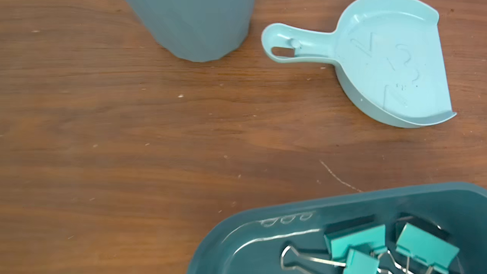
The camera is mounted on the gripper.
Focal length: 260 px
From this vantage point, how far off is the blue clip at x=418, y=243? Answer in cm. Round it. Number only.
23
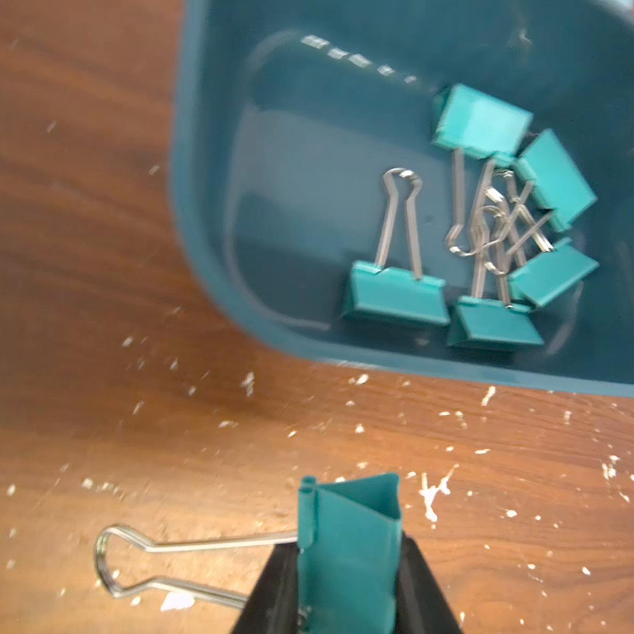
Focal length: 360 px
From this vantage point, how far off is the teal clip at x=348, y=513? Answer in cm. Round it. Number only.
8
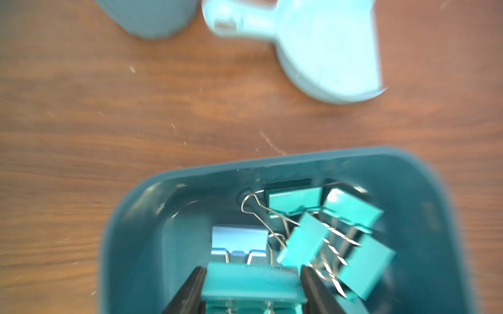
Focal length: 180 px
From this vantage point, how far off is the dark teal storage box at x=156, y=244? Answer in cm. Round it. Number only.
15
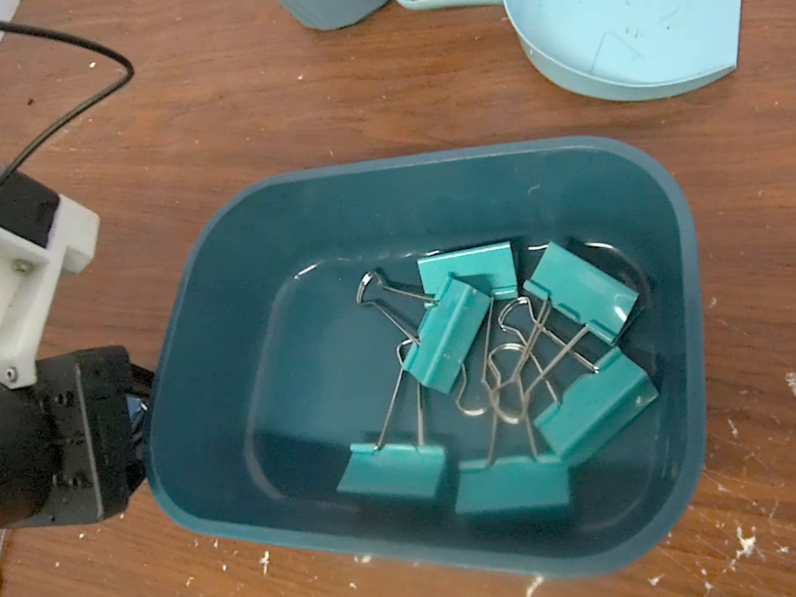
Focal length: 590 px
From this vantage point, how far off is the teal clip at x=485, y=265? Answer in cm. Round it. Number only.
30
